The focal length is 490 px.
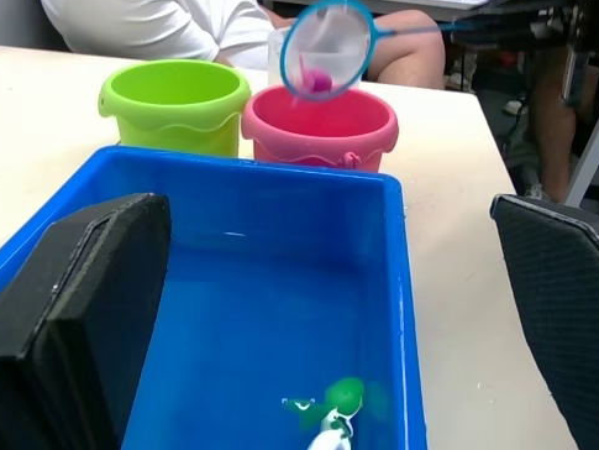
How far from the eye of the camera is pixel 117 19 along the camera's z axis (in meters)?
0.769

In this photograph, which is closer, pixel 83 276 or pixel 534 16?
pixel 83 276

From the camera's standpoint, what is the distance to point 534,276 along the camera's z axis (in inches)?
3.30

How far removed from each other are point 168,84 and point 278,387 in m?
0.289

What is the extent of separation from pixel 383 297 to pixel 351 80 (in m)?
0.201

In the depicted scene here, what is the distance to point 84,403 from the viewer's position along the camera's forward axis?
62 mm

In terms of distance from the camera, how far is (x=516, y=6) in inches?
12.58

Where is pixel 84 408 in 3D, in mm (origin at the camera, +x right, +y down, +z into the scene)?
(-28, 24, 63)

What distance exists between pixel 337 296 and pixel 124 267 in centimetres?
24.0

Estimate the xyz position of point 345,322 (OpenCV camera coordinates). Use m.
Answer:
(0.026, 0.057, 0.283)

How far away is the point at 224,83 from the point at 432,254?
21.8 centimetres

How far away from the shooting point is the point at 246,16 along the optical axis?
96.9 centimetres

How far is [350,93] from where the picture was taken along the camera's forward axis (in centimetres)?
37.5

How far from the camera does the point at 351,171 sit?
301 mm

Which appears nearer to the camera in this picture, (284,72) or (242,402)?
(242,402)

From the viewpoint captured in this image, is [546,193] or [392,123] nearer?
[392,123]

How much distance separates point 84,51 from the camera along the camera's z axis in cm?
81.6

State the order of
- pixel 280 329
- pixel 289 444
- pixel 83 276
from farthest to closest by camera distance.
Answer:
pixel 280 329
pixel 289 444
pixel 83 276

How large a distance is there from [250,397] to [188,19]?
2.477 ft

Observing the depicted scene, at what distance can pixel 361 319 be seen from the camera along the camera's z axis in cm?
28.6

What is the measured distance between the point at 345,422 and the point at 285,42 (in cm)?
27.2

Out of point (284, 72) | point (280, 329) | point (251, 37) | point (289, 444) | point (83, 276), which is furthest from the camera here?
point (251, 37)

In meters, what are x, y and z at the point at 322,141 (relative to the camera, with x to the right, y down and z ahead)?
(0.014, -0.054, 0.313)
